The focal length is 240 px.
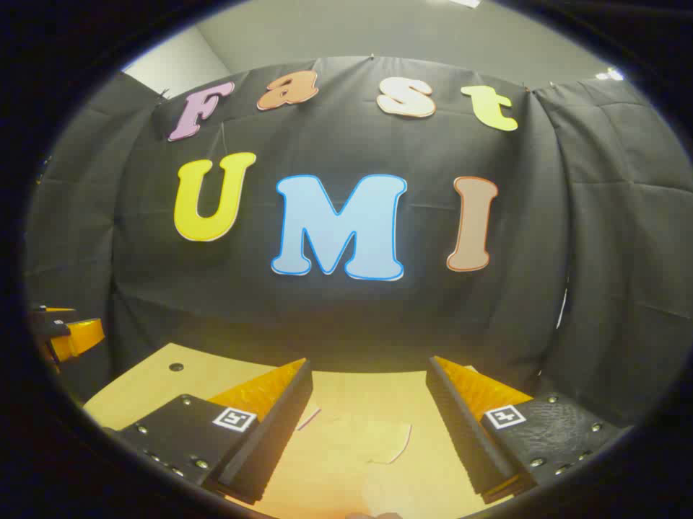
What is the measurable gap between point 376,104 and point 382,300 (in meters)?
0.88

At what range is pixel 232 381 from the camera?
566 millimetres

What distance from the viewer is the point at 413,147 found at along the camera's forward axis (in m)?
0.74

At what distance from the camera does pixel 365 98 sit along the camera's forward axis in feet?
2.46

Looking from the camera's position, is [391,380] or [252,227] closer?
[391,380]

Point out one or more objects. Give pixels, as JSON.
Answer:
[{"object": "table", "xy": [145, 383]}]

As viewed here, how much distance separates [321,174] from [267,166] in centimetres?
21.5

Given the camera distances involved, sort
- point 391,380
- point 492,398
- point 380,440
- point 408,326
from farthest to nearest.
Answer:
point 408,326 > point 391,380 > point 380,440 > point 492,398

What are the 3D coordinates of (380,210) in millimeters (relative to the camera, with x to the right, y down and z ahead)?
(111, -186, 740)

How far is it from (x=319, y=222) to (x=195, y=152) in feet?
2.40

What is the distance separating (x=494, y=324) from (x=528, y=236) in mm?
405

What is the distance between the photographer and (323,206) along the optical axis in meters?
0.75

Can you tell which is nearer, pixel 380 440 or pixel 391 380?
pixel 380 440

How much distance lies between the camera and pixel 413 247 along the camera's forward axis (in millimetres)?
726

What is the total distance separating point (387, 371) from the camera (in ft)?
2.35

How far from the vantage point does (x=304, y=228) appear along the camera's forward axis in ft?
2.46

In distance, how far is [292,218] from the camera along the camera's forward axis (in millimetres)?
753

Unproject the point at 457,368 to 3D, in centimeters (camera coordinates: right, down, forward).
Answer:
(6.7, 7.7, 11.6)
